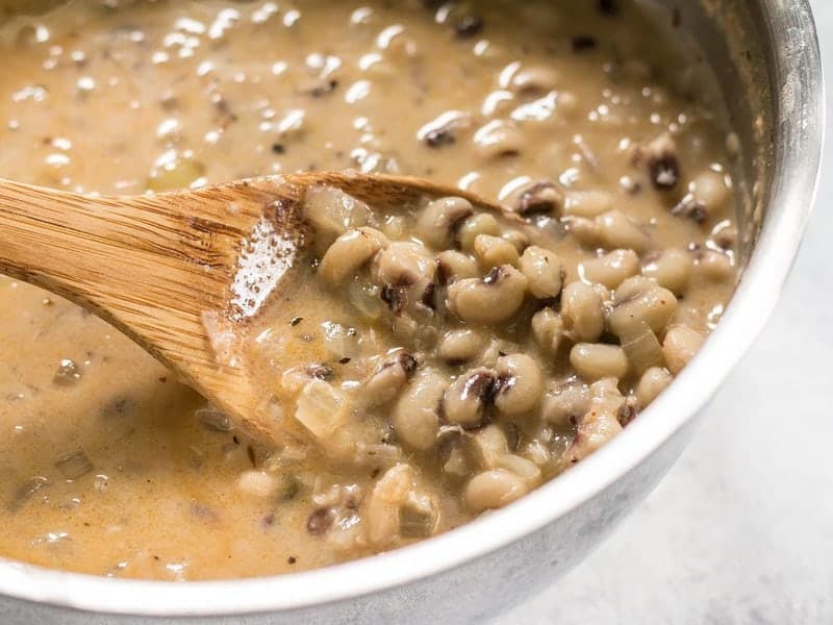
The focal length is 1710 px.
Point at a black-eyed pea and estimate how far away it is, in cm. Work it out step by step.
Location: (420, 409)
Edges: (409, 446), (431, 369)
Size in the image = √((431 - 409)² + (446 - 369)²) = 80 px
Physical size ≈ 1.2 cm
Depth = focal length · physical size / size in the image = 1710 · 1.2 / 80 = 25.6 cm
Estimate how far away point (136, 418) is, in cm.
28.1
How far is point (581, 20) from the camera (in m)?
0.336
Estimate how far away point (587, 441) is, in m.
0.259
